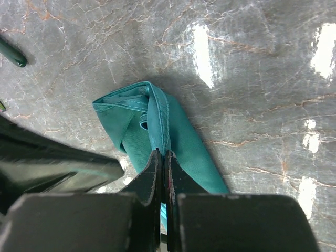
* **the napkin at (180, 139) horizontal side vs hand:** right
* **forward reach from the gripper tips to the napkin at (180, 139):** 2.8 centimeters
